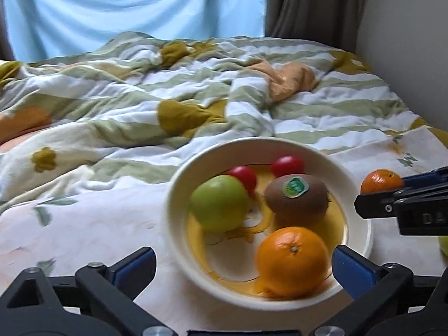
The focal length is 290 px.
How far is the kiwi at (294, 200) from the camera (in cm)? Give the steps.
Actual size ≈ 5.9 cm
Edges: (265, 202), (328, 198)
Apparent size = √((328 − 265)² + (202 − 198)²) = 63 px
Distance from the camera = focal length × actual size ÷ apparent size = 290 × 5.9 ÷ 63 = 27.2 cm
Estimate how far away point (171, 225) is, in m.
0.25
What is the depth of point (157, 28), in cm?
122.1
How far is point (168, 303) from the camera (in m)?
0.23
